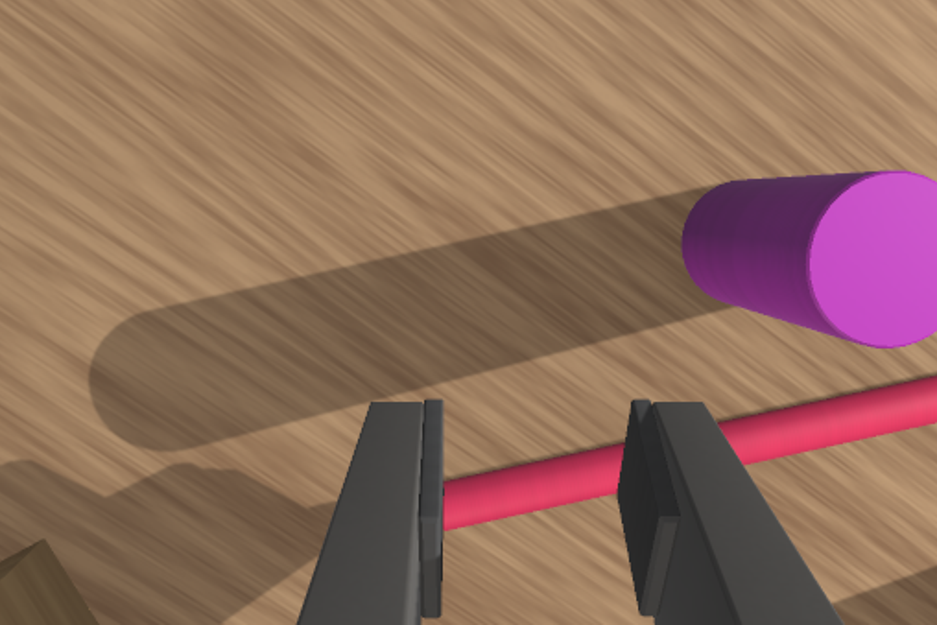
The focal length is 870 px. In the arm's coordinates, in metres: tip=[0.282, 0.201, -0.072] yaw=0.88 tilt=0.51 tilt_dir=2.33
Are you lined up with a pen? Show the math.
Pen: pixel (760, 437)
Where the gripper would land: (509, 403)
Offset right in the image ≈ 0.039 m
Offset up in the image ≈ -0.004 m
Image right, in the arm's axes = (cos(yaw), sin(yaw)) = (cos(0.88), sin(0.88)) = (0.637, 0.771)
Image up, in the arm's axes = (-sin(yaw), cos(yaw)) = (-0.771, 0.637)
Move = offset right * image right + offset up * image up = 0.039 * (0.637, 0.771) + (-0.004) * (-0.771, 0.637) = (0.028, 0.028) m
Goal = tip + move = (0.282, 0.201) + (0.028, 0.028) = (0.310, 0.229) m
Length of the move = sqrt(0.028^2 + 0.028^2) = 0.040 m
Lined up (within 0.02 m)? 0.040 >= 0.02, so no
